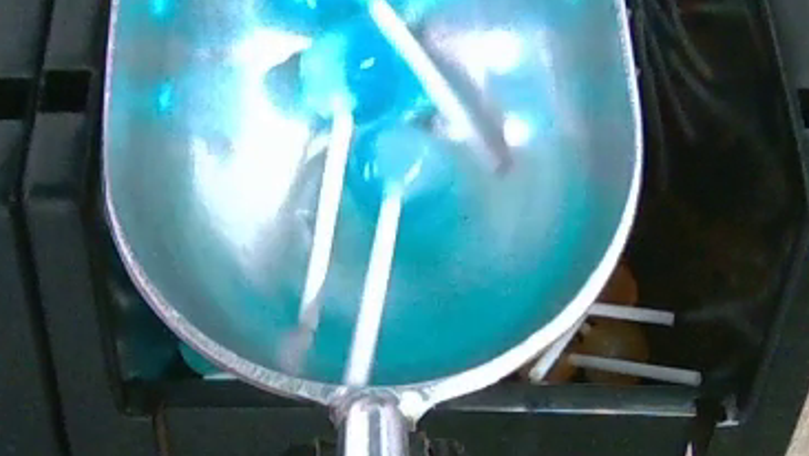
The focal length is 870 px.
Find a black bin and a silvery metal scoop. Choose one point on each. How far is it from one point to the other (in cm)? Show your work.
Black bin: pixel (750, 222), depth: about 14.2 cm
Silvery metal scoop: pixel (489, 173), depth: about 10.1 cm
Gap in the image plane: about 4.9 cm
Depth gap = 14.2 - 10.1 = 4.1 cm
Total distance = sqrt(gap in the image plane^2 + depth gap^2) = sqrt(4.9^2 + 4.1^2) = 6.4 cm
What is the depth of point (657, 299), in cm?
17.9
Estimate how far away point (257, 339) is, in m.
0.09
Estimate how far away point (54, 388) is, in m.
0.14
